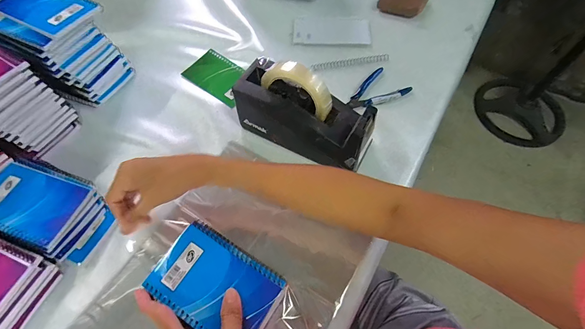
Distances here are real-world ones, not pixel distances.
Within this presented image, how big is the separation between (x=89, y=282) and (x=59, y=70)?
0.308 m

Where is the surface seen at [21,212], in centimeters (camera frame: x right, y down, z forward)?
(-34.5, 6.1, 38.8)

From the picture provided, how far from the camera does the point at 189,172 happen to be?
34.6 centimetres

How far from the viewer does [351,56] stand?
1.963 feet

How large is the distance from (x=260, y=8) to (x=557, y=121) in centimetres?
173.3

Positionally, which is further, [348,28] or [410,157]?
[348,28]

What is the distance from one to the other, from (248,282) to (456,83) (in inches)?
20.09

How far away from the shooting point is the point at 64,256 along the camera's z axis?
0.392 meters

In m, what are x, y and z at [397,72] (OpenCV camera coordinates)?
(0.191, -0.167, 0.558)

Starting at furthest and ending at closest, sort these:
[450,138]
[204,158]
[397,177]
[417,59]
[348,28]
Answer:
[450,138]
[348,28]
[417,59]
[397,177]
[204,158]

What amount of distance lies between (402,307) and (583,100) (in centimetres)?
182.5

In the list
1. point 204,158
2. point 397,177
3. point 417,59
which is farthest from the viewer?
point 417,59

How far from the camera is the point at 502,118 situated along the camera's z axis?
1.596 meters

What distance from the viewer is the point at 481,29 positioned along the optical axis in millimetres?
636

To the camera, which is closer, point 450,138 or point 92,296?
point 92,296

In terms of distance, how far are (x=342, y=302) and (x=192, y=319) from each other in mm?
173

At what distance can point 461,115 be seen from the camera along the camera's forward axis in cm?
160.1

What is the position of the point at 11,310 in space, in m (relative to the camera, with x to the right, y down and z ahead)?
(-0.318, 0.165, 0.345)

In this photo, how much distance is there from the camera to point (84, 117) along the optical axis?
50.9 centimetres

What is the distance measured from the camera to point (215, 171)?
0.351 m

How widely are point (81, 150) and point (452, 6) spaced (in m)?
0.750

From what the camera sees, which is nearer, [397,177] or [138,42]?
[397,177]

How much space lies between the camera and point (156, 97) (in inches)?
21.09
